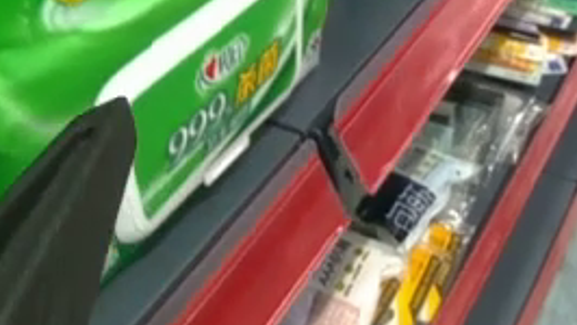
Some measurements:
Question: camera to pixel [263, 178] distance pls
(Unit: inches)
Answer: About 11.8 inches

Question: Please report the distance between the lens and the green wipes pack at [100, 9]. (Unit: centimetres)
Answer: About 21.7 centimetres

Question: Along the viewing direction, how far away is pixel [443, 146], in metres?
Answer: About 0.816 metres

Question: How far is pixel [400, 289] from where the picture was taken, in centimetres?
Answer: About 69.0 centimetres

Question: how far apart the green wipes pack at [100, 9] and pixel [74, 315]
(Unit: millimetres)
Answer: About 133 millimetres

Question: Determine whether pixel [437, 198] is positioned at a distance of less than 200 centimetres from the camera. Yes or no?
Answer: Yes

